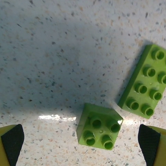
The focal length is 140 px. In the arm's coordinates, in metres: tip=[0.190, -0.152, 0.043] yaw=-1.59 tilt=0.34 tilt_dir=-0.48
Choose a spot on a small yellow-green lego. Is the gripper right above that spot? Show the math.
Small yellow-green lego: at (100, 130)
Spot straight below the gripper: (75, 112)
Offset right in the picture: about 0.018 m
Offset up in the picture: about -0.010 m
Picture right, in the arm's axes = (cos(yaw), sin(yaw)) = (cos(-1.59), sin(-1.59)) = (-0.019, -1.000)
Picture up, in the arm's axes = (-sin(yaw), cos(yaw)) = (1.000, -0.019)
Move = offset right * picture right + offset up * picture up = 0.018 * (-0.019, -1.000) + (-0.010) * (1.000, -0.019) = (-0.010, -0.018) m
Target = tip + move = (0.190, -0.152) + (-0.010, -0.018) = (0.180, -0.170) m
Distance to move = sqrt((-0.010)^2 + (-0.018)^2) = 0.021 m
Lined up (within 0.02 m)? 0.021 >= 0.02, so no
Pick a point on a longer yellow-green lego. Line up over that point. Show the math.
Longer yellow-green lego: at (150, 81)
Spot straight below the gripper: (75, 112)
Offset right in the picture: about 0.067 m
Offset up in the picture: about 0.029 m
Picture right, in the arm's axes = (cos(yaw), sin(yaw)) = (cos(-1.59), sin(-1.59)) = (-0.019, -1.000)
Picture up, in the arm's axes = (-sin(yaw), cos(yaw)) = (1.000, -0.019)
Move = offset right * picture right + offset up * picture up = 0.067 * (-0.019, -1.000) + 0.029 * (1.000, -0.019) = (0.028, -0.068) m
Target = tip + move = (0.190, -0.152) + (0.028, -0.068) = (0.218, -0.220) m
Distance to move = sqrt(0.028^2 + (-0.068)^2) = 0.074 m
Lined up to begin with (within 0.02 m)? 0.074 >= 0.02, so no
